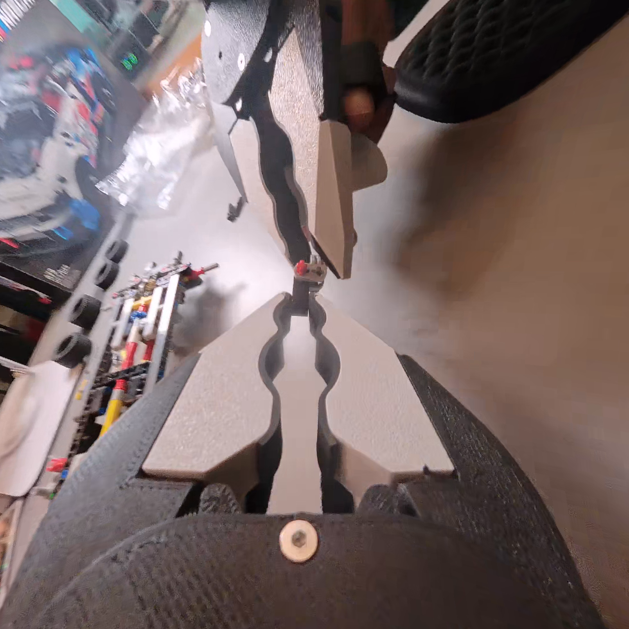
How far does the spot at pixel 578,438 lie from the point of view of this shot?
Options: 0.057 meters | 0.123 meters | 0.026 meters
0.123 meters
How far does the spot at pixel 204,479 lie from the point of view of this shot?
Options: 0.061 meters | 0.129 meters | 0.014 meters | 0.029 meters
0.061 meters
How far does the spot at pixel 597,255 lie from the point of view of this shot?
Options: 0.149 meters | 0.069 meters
0.149 meters
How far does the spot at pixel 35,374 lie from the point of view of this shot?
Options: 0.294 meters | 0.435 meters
0.435 meters
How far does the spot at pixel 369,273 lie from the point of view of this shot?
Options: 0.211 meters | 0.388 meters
0.211 meters
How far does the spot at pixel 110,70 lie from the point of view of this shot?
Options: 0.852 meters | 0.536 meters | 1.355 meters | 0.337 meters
0.536 meters
